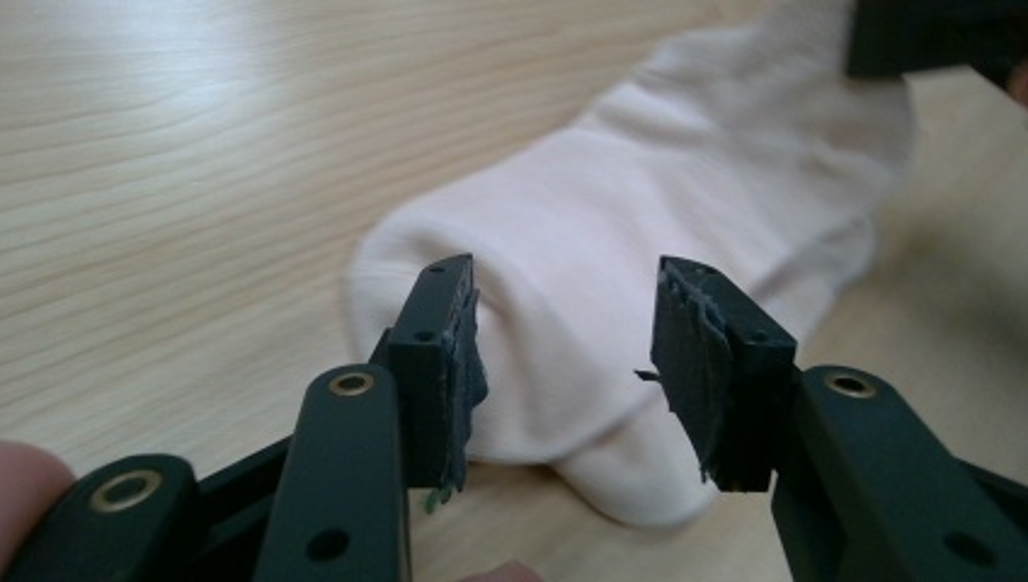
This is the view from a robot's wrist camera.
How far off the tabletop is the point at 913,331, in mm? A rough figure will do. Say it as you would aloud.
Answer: zero millimetres
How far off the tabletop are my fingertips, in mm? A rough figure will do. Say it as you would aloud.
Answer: twenty-seven millimetres
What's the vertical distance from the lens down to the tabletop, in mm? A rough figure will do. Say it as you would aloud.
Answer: one hundred eighteen millimetres
